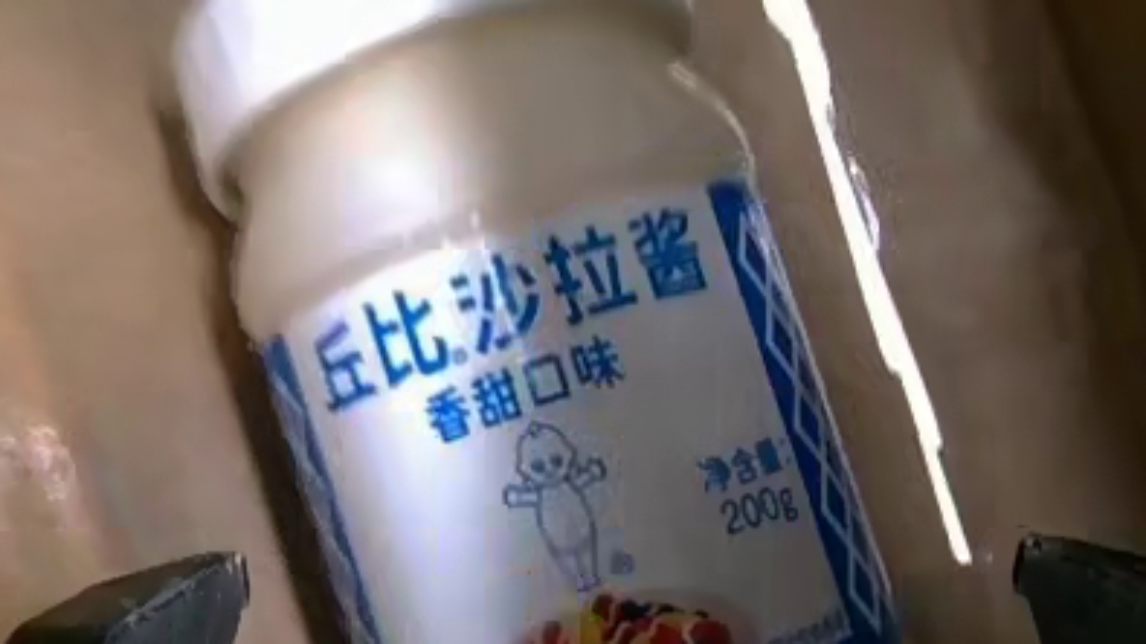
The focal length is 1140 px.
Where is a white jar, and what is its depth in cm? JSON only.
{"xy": [514, 294], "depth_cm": 10.0}
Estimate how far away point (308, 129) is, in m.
0.107
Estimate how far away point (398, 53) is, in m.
0.104
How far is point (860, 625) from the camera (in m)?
0.107
